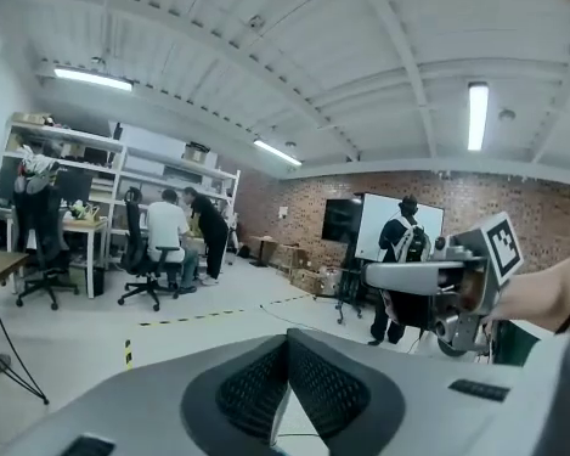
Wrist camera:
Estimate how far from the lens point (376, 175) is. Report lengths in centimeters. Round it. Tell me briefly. The distance from the camera to point (376, 175) is 320 centimeters.
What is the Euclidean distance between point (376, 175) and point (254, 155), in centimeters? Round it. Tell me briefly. distance from point (376, 175) to point (254, 155) is roughly 274 centimeters
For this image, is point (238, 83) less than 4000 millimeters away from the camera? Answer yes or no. yes
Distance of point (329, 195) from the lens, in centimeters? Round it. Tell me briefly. Looking through the camera, point (329, 195) is about 389 centimeters away.
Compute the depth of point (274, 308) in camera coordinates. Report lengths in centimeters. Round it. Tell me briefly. Point (274, 308) is at a depth of 220 centimeters.
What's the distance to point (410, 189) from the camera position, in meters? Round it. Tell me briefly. Seen from the camera, point (410, 189) lies at a depth of 2.72 meters.
